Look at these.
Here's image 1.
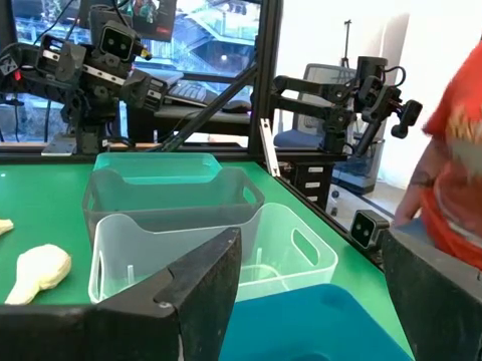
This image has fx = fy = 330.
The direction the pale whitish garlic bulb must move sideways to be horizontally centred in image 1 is right.
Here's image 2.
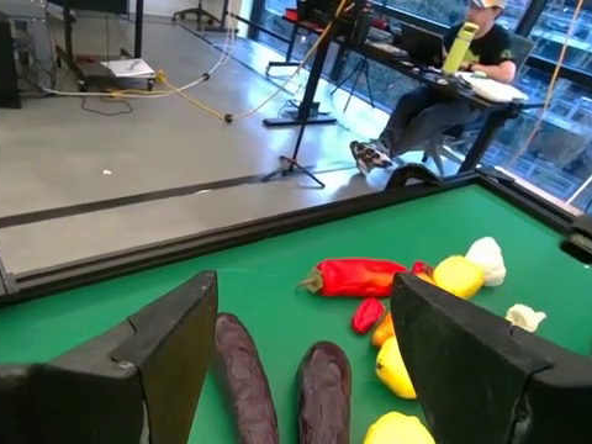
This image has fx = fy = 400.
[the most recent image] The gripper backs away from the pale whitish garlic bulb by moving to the left.
